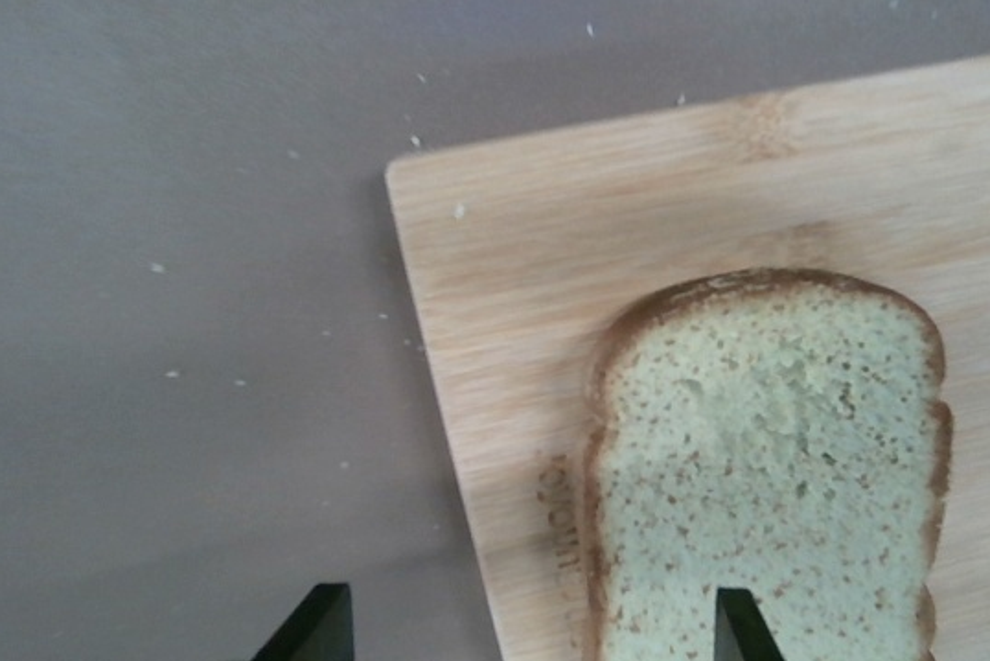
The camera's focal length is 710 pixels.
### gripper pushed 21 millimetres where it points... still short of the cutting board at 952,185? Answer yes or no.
Yes.

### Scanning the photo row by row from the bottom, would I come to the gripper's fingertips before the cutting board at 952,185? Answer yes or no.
Yes.

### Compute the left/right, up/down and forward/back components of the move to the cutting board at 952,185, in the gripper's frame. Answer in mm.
right: 116, up: 102, forward: 49

